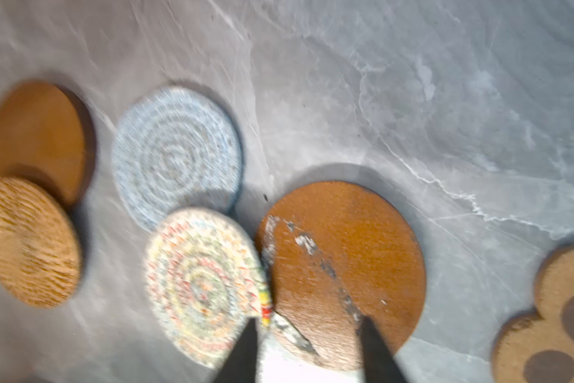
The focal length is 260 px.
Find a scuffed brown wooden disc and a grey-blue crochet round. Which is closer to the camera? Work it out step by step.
Scuffed brown wooden disc: at (337, 244), depth: about 16.2 cm
Grey-blue crochet round: at (176, 150), depth: about 19.6 cm
Depths: 16.2 < 19.6
Closer to the camera: scuffed brown wooden disc
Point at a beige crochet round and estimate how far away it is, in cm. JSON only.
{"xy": [25, 231], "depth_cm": 21.6}
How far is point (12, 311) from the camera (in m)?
0.241
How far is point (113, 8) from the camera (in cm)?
20.9
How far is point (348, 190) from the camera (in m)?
0.160
